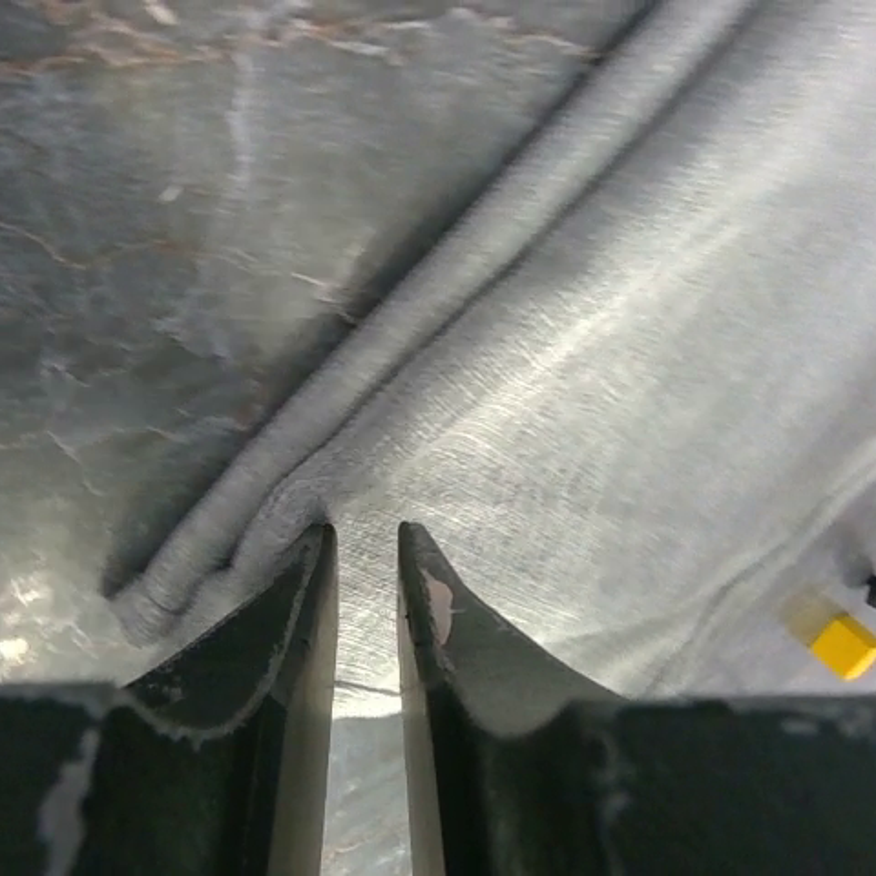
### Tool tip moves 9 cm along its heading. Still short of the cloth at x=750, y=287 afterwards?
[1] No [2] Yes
1

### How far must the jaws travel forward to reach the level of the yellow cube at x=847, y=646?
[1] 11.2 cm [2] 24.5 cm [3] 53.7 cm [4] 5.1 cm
1

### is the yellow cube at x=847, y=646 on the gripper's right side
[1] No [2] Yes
2

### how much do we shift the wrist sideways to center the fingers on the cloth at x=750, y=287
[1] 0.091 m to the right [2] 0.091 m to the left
1

